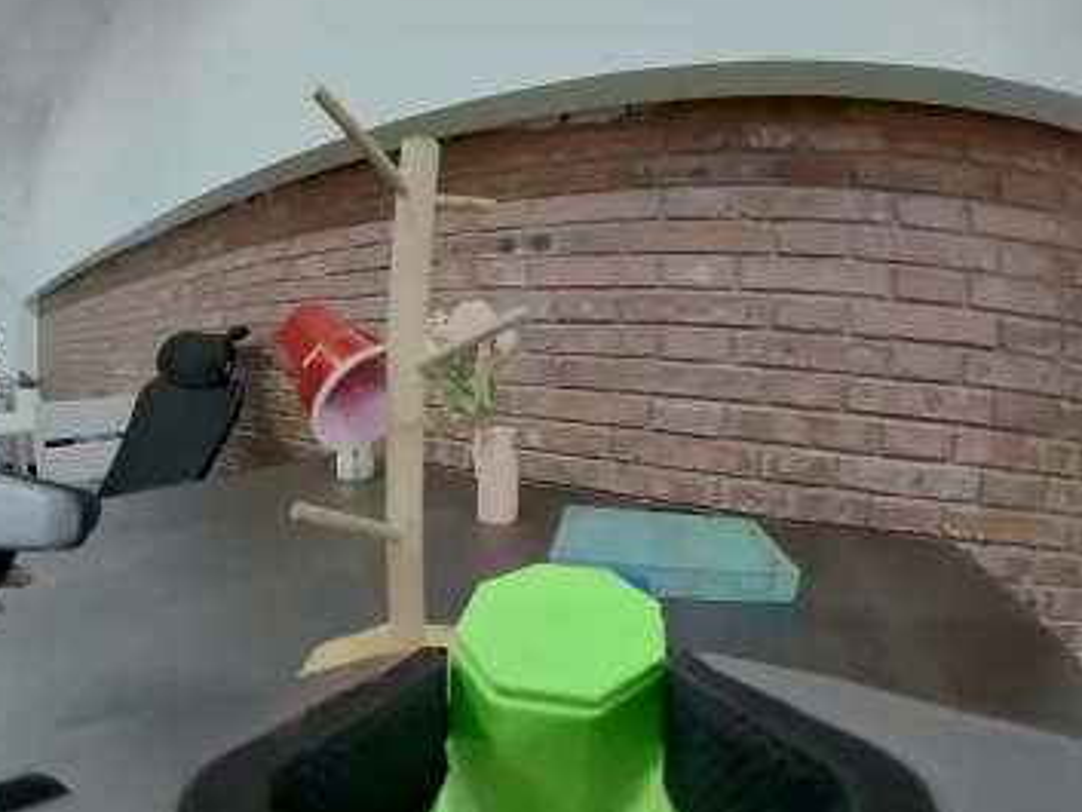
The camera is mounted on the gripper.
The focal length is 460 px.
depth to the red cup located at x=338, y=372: 23.1 cm
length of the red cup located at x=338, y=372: 9.7 cm
